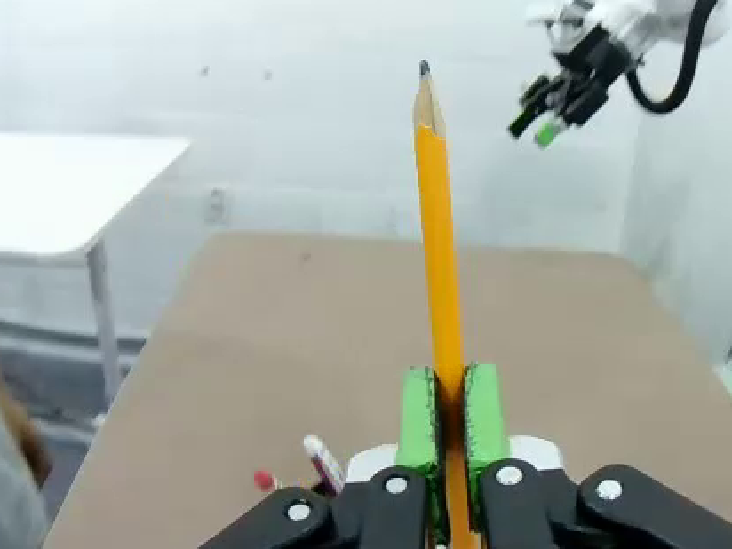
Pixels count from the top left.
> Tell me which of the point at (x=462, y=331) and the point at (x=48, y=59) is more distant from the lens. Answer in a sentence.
The point at (x=48, y=59) is farther.
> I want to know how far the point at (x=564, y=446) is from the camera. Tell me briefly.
Around 0.51 metres.
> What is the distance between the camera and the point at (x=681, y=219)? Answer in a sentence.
The point at (x=681, y=219) sits about 1.76 metres away.
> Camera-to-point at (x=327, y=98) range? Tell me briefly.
1.69 metres from the camera.
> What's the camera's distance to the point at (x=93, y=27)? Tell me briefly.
Estimated at 1.59 metres.
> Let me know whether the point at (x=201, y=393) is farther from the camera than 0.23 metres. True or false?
true
